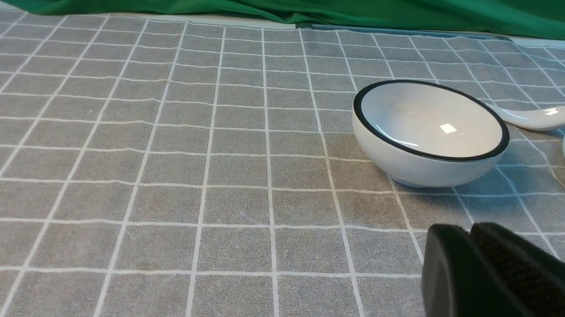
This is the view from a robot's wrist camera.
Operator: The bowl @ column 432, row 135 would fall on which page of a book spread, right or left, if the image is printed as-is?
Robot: right
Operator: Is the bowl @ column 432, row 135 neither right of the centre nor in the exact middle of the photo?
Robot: no
